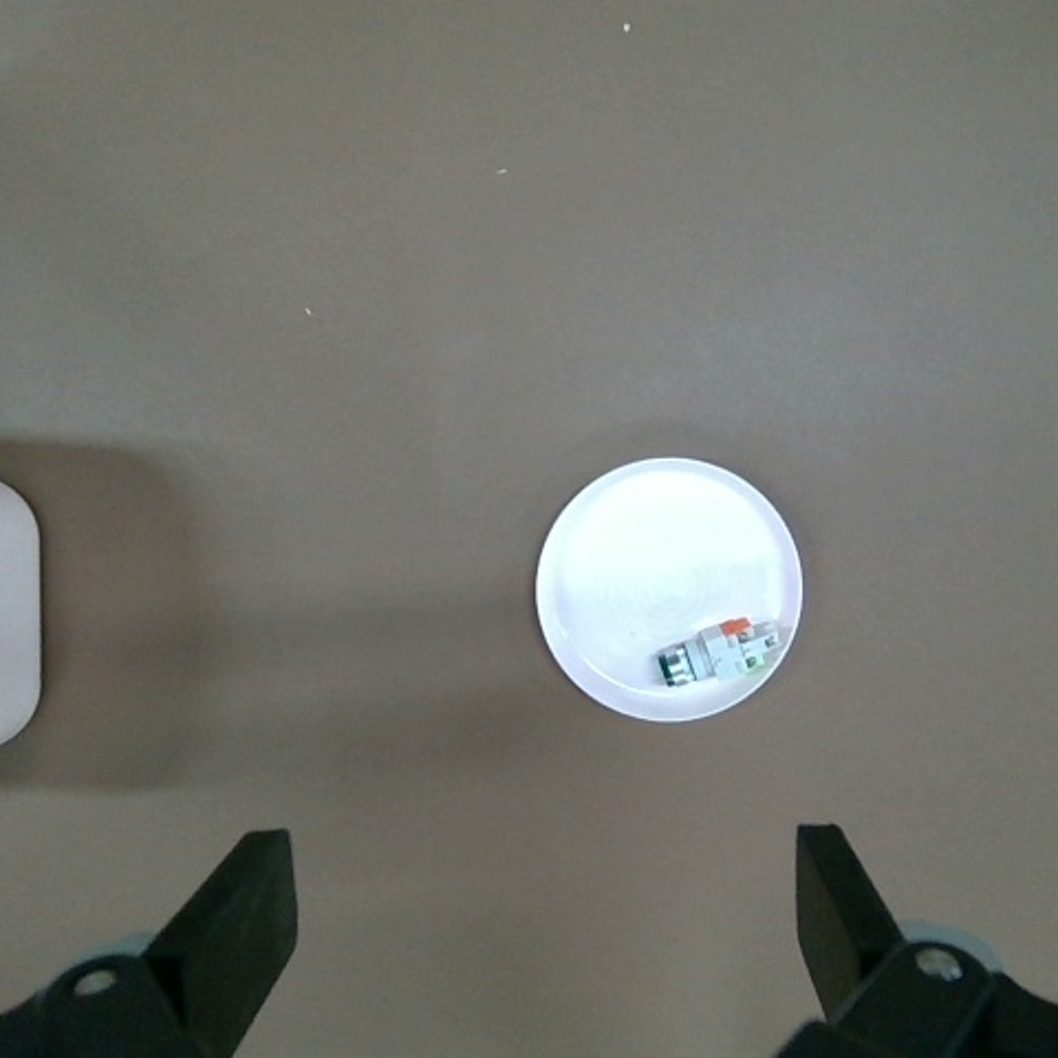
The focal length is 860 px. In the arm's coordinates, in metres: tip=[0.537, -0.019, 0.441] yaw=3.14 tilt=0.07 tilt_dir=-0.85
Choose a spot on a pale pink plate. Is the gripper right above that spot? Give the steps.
Pale pink plate: pixel (642, 552)
Spot straight below the gripper: (609, 575)
Gap right in the picture: about 0.024 m
Gap up in the picture: about 0.016 m
Picture right, in the arm's axes = (cos(yaw), sin(yaw)) = (cos(3.14), sin(3.14)) = (-1.000, 0.002)
Picture up, in the arm's axes = (-sin(yaw), cos(yaw)) = (-0.002, -1.000)
Move = gap right * picture right + gap up * picture up = 0.024 * (-1.000, 0.002) + 0.016 * (-0.002, -1.000) = (-0.024, -0.016) m
Target = tip + move = (0.537, -0.019) + (-0.024, -0.016) = (0.513, -0.035) m
Length of the move = sqrt((-0.024)^2 + (-0.016)^2) = 0.029 m
Lined up (within 0.02 m)? 0.029 >= 0.02, so no
